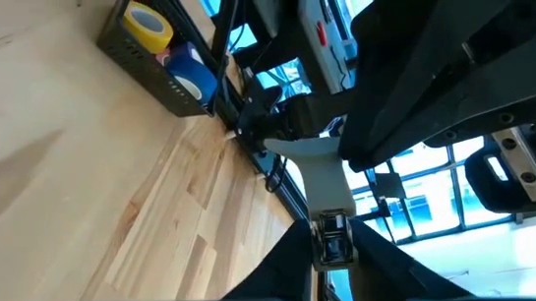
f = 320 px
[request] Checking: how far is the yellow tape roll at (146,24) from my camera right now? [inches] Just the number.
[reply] 14.8
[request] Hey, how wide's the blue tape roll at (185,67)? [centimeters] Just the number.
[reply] 3.5
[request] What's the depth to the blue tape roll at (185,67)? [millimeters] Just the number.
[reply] 379
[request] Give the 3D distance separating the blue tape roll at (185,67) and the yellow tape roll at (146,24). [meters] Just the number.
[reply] 0.069
